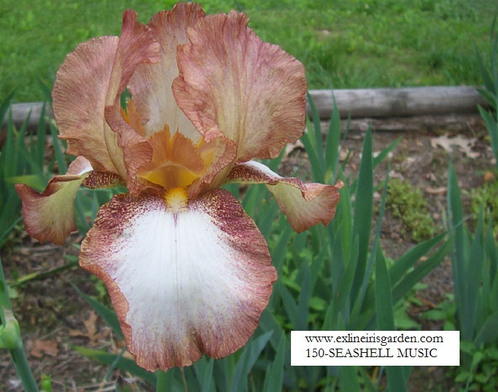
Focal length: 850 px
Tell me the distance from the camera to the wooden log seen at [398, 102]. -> roughly 2.59 m
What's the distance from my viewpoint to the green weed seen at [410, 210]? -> roughly 2.19 m
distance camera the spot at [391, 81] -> roughly 2.84 m
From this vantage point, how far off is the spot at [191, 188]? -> roughly 1.09 m
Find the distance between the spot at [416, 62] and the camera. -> roughly 3.08 m
